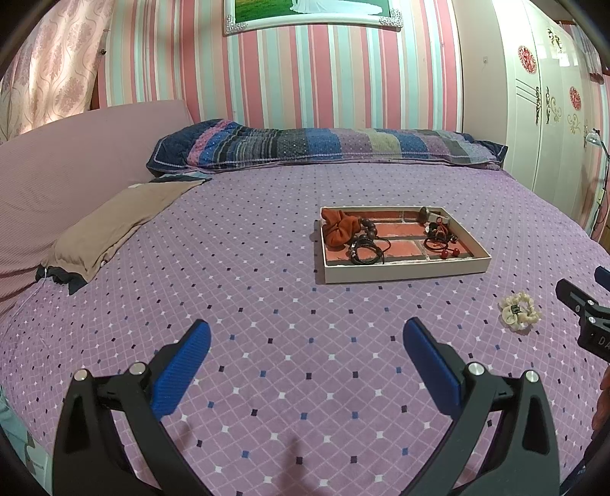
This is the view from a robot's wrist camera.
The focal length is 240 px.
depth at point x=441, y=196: 692 mm.
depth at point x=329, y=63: 1331 mm.
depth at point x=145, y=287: 384 mm.
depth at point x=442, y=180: 872 mm.
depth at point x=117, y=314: 317 mm.
